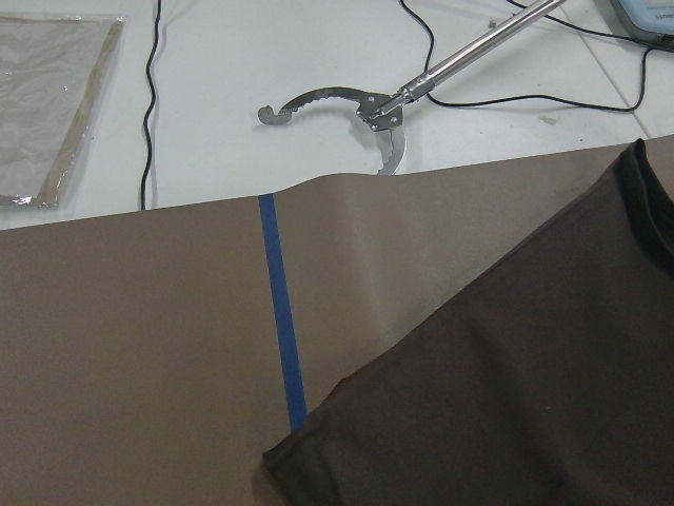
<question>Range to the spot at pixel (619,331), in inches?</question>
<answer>Close to 11.7 inches.</answer>
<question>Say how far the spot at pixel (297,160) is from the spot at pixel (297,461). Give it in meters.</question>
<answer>I'd say 0.315 meters.</answer>
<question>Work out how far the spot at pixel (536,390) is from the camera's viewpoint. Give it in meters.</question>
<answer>Approximately 0.278 meters.</answer>
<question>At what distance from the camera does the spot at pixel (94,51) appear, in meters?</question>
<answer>About 0.560 meters.</answer>
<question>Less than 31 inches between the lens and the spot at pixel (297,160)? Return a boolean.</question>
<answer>true</answer>
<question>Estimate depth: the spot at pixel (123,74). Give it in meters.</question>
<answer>Looks like 0.551 meters.</answer>
